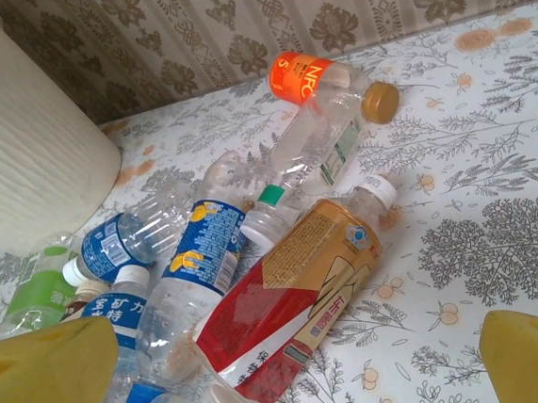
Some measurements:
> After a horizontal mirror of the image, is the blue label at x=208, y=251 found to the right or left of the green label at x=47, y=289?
left
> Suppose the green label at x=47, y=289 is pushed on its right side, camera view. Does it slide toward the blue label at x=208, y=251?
no
